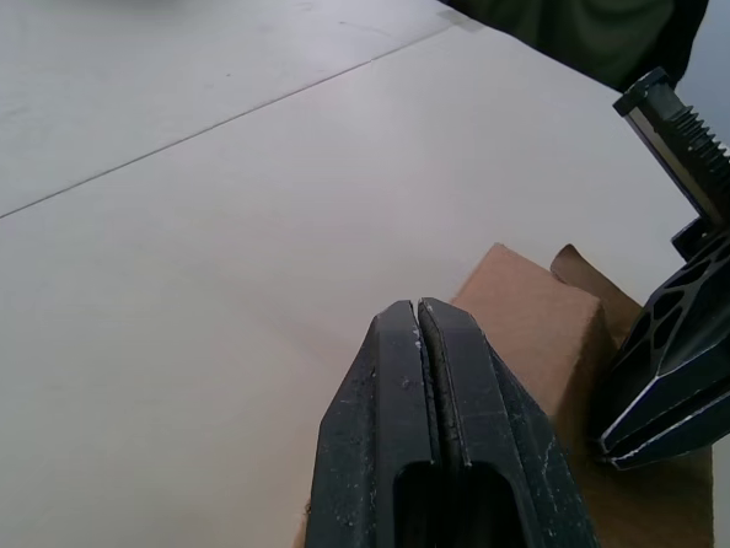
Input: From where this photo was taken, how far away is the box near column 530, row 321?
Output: About 115 millimetres.
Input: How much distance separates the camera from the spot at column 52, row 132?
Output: About 249 millimetres from the camera.
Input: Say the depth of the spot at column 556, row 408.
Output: It's roughly 97 millimetres from the lens.
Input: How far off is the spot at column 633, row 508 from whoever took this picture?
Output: I'd estimate 95 millimetres.
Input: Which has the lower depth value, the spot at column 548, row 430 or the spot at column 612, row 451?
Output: The spot at column 548, row 430, by the look of it.
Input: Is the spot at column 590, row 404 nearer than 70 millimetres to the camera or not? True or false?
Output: false
